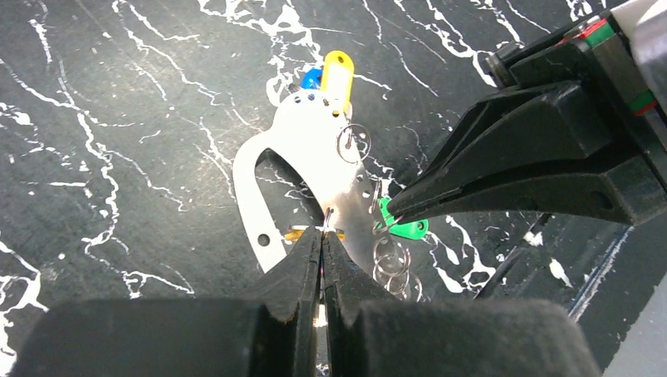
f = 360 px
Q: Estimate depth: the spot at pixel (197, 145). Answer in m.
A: 0.226
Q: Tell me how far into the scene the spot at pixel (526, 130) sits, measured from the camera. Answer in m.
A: 0.126
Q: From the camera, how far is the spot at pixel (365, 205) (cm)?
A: 24.0
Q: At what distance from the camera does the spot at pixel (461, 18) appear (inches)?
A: 11.7
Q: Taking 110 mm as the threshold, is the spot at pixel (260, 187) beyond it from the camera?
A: yes
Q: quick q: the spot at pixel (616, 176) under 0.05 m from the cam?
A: no
